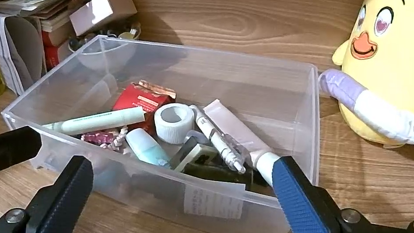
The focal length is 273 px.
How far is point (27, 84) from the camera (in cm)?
35.6
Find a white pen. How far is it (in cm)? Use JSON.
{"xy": [221, 142], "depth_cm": 21.7}
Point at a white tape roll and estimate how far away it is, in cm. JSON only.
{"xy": [173, 124], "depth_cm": 25.9}
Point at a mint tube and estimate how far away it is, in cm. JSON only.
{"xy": [102, 124], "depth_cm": 25.6}
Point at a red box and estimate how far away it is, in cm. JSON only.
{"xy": [142, 102], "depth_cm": 28.9}
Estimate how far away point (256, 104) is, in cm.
29.5
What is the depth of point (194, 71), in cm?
29.9
